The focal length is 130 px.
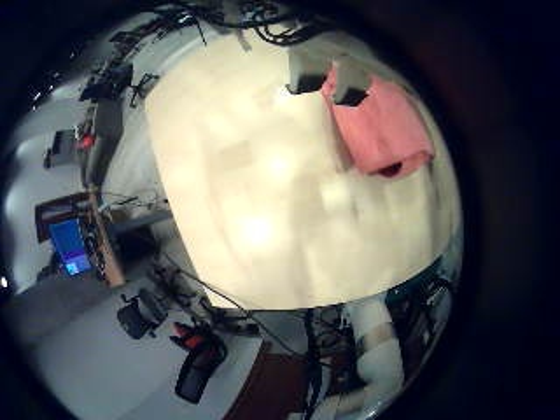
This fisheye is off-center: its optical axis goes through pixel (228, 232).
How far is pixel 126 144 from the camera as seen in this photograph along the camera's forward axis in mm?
1618

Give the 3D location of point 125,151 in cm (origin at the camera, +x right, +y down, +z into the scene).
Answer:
(-185.7, -146.1, 168.3)

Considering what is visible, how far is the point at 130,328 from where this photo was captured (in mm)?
1086

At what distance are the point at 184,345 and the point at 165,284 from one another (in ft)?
3.80

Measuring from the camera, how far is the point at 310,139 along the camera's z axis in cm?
16.0

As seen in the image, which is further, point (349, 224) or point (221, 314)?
point (221, 314)

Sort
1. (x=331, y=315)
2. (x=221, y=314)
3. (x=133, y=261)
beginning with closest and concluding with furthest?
(x=331, y=315)
(x=221, y=314)
(x=133, y=261)

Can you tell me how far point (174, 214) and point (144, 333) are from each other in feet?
5.85

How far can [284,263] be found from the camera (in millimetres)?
243

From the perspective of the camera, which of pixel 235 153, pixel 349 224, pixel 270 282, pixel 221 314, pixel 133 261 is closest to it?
pixel 349 224

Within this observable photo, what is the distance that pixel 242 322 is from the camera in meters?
1.42

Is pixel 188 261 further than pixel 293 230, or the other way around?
pixel 188 261

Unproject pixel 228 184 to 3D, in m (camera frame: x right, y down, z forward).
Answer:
(-0.001, -0.096, 0.249)

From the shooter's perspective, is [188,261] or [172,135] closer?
[172,135]

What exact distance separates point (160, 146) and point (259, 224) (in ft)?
1.15

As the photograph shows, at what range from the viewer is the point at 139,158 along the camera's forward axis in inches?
60.01

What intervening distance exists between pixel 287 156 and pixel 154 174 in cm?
173.3

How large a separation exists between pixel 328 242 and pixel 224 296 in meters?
0.28

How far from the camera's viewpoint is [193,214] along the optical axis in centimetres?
31.0

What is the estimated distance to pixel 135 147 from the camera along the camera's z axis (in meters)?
1.51

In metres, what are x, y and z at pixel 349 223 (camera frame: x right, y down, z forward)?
(0.201, -0.016, 0.170)

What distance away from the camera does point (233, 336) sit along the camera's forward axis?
1.42m

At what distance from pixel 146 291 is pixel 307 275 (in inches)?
64.72
